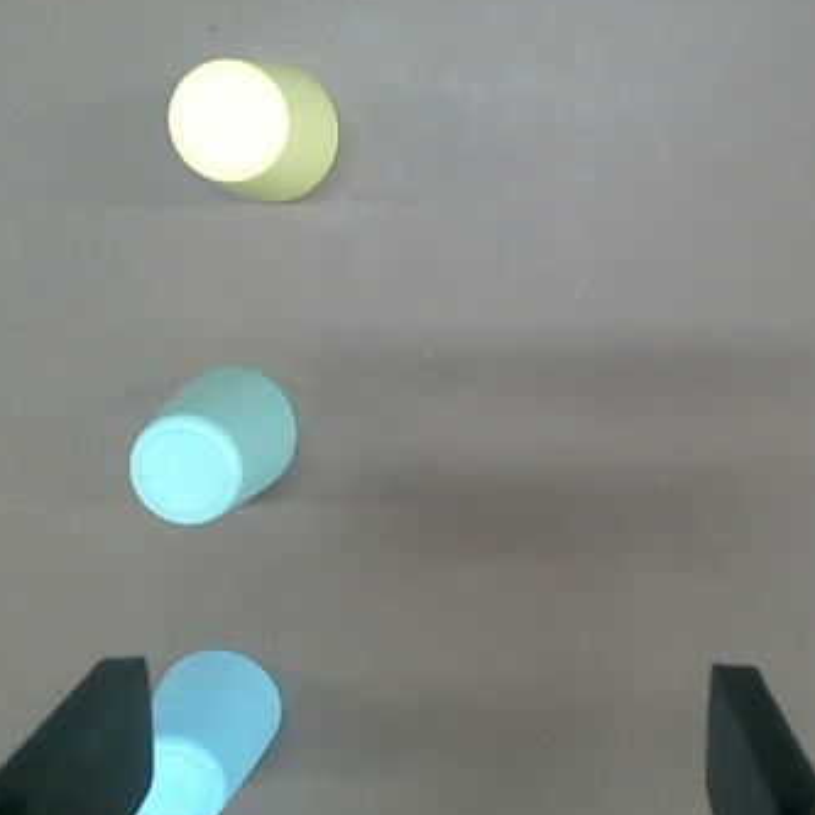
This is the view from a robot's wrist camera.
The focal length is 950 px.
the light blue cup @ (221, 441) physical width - 0.066 m
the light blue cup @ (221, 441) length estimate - 0.097 m
